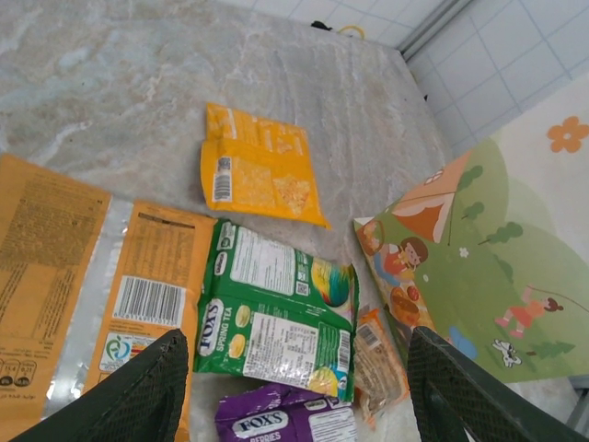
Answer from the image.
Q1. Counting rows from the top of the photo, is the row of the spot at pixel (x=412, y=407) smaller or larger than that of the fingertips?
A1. Larger

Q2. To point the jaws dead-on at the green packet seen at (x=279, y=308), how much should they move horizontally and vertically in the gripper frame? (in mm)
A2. Left 14 mm, down 131 mm

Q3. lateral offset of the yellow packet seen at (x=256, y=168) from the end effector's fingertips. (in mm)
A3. Left 40 mm

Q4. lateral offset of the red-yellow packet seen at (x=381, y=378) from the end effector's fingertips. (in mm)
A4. Right 82 mm

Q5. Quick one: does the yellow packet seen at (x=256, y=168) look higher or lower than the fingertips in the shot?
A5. Higher

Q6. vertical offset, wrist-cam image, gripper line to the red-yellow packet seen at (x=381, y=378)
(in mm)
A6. Down 217 mm

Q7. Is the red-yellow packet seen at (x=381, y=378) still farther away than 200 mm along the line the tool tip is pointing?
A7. No

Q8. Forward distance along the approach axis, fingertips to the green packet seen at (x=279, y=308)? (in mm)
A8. About 168 mm

